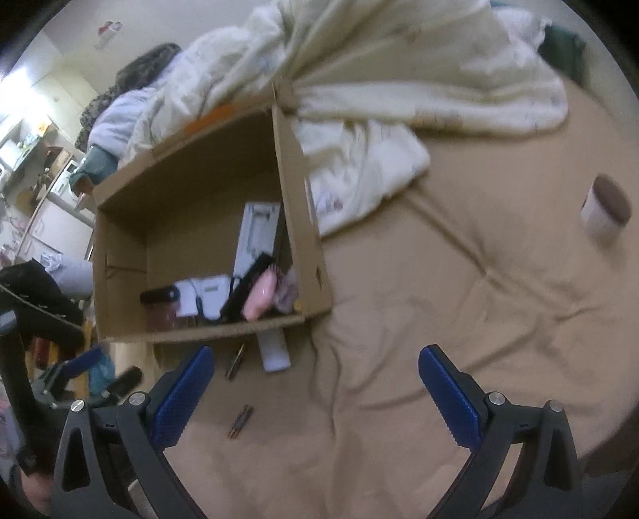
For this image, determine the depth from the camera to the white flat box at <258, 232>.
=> It's about 25.8 cm away.
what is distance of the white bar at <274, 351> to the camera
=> The white bar at <274, 351> sits about 22.8 cm away.
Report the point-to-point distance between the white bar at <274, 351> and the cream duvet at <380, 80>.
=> Roughly 40.1 cm.
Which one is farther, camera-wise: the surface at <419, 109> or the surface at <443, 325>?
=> It's the surface at <419, 109>.
